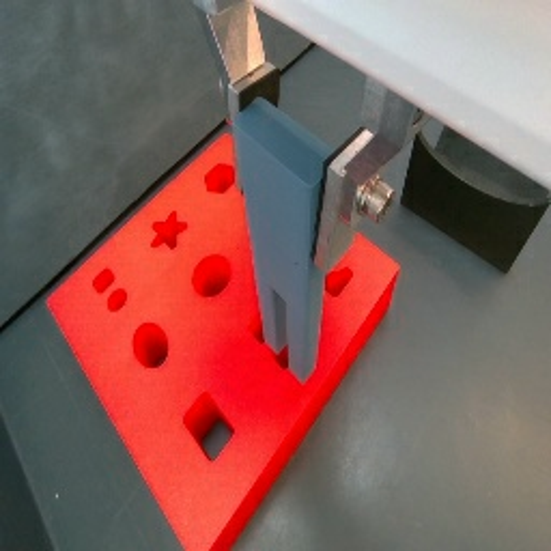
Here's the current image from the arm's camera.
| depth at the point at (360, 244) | 11.8 inches |
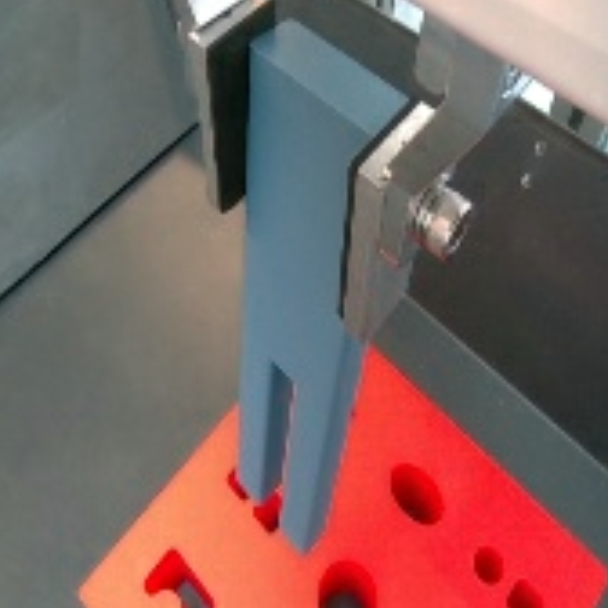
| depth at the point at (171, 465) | 16.5 inches |
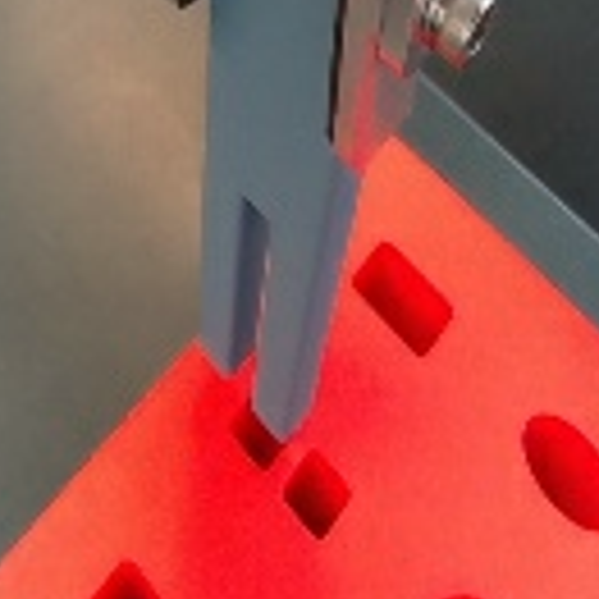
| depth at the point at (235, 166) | 6.8 inches |
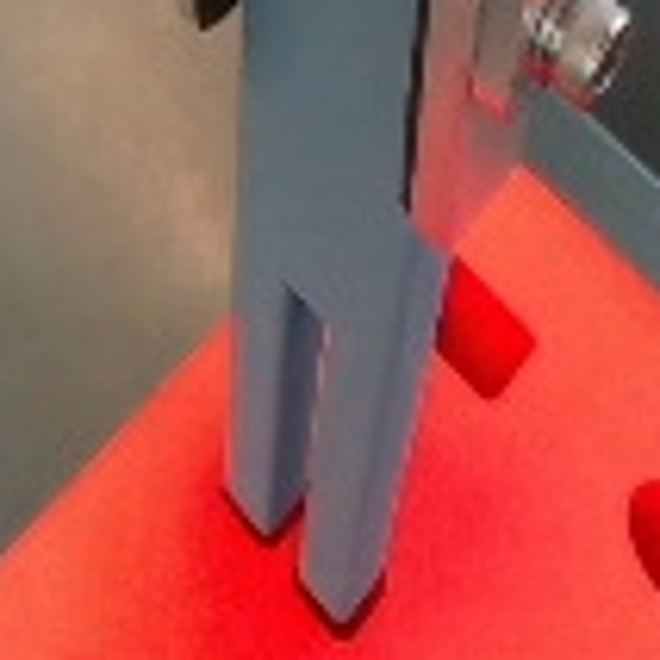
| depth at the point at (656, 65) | 14.3 inches |
